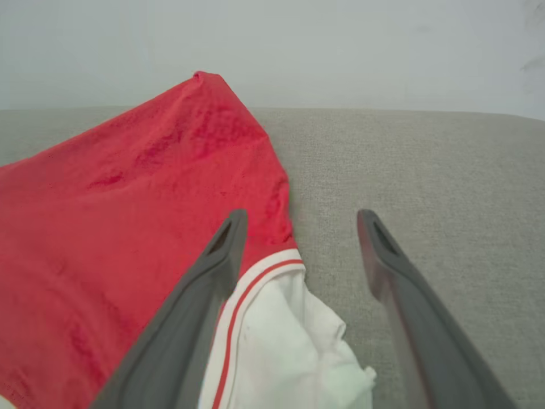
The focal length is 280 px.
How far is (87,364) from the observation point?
0.169 metres

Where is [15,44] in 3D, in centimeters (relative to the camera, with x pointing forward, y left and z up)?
(57.0, 51.8, 32.2)

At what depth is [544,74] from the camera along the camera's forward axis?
16.59 inches

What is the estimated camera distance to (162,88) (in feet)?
1.901

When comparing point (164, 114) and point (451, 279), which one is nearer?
point (451, 279)

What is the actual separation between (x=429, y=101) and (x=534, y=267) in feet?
1.352

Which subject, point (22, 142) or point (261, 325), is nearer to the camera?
point (261, 325)

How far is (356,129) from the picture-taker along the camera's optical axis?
331 millimetres

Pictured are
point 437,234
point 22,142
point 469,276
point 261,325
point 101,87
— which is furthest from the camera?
point 101,87

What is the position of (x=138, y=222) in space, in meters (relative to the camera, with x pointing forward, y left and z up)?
(0.243, 0.112, -0.015)

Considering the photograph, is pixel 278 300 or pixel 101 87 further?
pixel 101 87

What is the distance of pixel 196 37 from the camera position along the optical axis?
501 mm

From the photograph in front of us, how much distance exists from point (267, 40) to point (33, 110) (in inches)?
16.02

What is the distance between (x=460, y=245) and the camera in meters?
0.199

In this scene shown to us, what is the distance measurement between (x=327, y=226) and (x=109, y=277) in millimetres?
167

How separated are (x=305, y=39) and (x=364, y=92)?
0.144 metres

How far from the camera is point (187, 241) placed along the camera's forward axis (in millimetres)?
226

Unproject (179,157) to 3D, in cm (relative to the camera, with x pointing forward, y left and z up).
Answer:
(28.4, 9.2, 4.7)

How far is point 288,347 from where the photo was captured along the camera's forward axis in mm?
146

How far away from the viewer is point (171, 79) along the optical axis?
562 millimetres

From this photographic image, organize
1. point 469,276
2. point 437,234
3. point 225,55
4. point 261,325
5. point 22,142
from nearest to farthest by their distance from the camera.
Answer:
point 261,325, point 469,276, point 437,234, point 22,142, point 225,55

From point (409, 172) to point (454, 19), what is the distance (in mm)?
338

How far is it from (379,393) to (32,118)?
1.874 ft
